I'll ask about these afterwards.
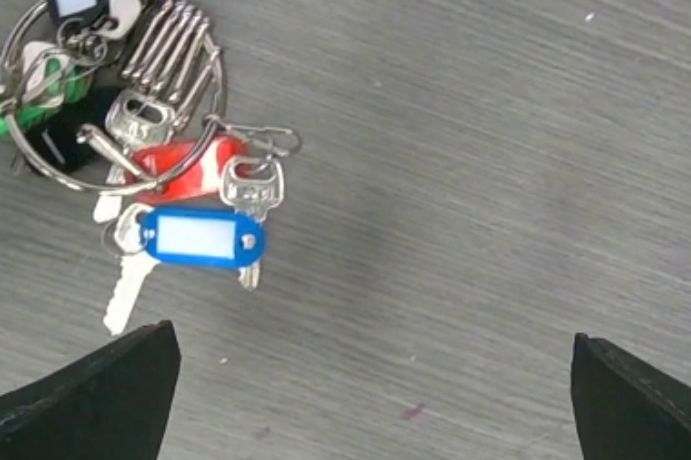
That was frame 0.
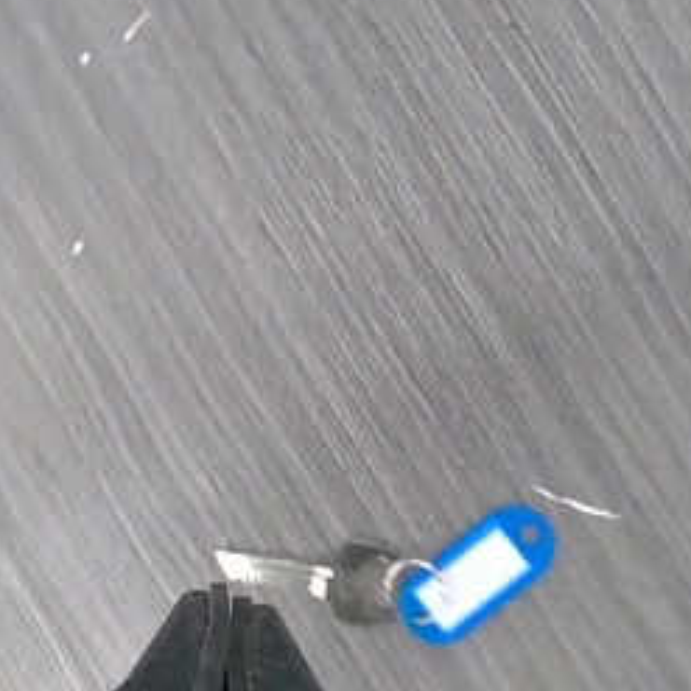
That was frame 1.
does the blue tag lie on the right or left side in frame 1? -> Right.
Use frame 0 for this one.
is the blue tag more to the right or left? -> Left.
